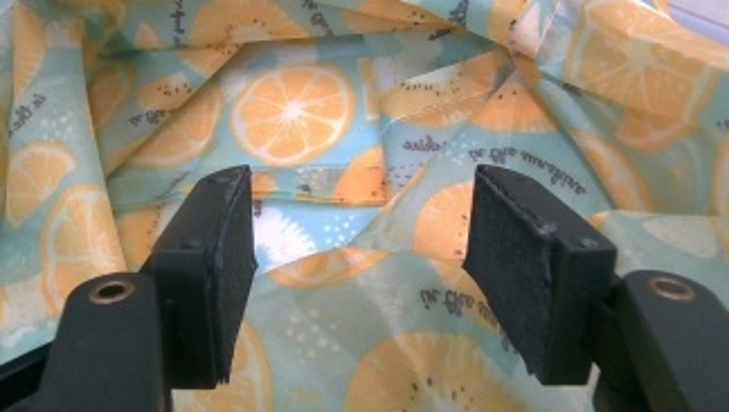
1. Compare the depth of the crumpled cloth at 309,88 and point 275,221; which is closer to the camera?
point 275,221
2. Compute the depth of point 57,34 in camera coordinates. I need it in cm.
16.7cm
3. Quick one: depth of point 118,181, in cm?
19.1cm
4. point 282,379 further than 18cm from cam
no
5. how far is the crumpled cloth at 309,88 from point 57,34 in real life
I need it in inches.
3.7in
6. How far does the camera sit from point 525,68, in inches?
6.2in
